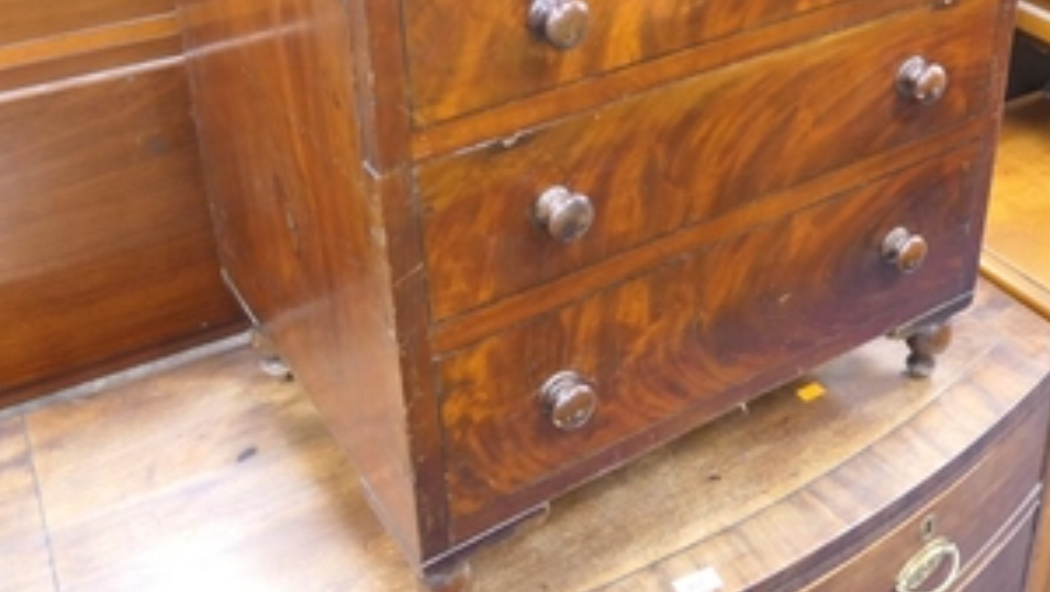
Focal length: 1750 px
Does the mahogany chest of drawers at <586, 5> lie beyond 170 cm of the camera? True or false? false
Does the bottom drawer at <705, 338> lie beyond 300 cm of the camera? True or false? false
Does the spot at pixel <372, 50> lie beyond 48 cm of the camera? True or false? true
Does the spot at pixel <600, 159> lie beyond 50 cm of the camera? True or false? true
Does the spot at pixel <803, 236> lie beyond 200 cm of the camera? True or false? false
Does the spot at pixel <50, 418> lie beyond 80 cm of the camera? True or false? true
